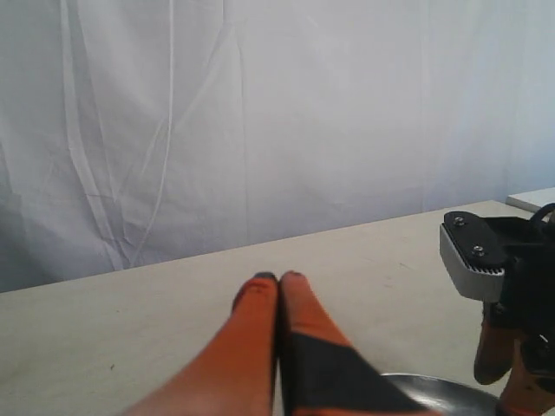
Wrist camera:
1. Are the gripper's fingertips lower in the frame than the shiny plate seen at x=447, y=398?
No.
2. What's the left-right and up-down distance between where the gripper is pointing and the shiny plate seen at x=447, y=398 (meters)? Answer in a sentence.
To center the shiny plate on the tool axis, the gripper moves 0.167 m right and 0.272 m down.
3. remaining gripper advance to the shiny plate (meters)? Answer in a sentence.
Counting only the direction the gripper points, the shiny plate is ahead of the jaw tips by 0.226 m.
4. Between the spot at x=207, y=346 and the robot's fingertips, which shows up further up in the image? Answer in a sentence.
The robot's fingertips are further up in the image.
